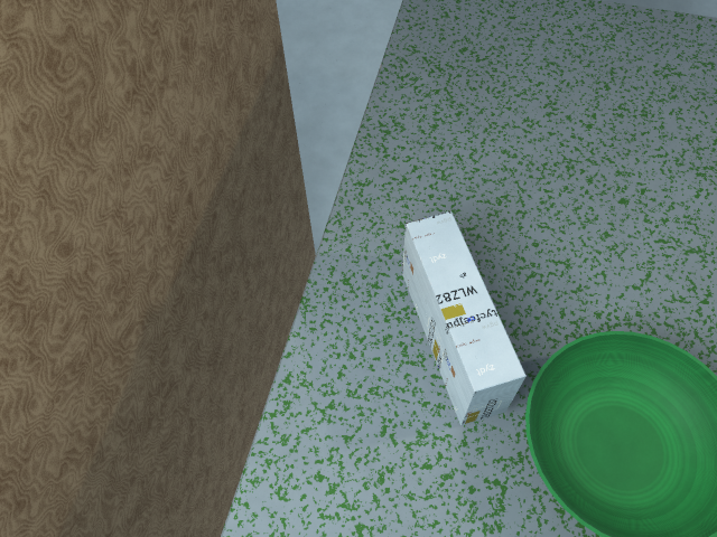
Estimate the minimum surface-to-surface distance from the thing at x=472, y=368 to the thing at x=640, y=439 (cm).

1.0

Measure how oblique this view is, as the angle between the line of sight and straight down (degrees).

30

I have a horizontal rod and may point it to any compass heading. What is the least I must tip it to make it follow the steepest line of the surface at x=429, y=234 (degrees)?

0

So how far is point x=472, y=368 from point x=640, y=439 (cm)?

17.7

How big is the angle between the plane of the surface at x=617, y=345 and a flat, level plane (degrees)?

64

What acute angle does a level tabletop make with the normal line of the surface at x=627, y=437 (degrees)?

90

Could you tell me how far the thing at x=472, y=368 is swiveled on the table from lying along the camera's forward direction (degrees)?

15

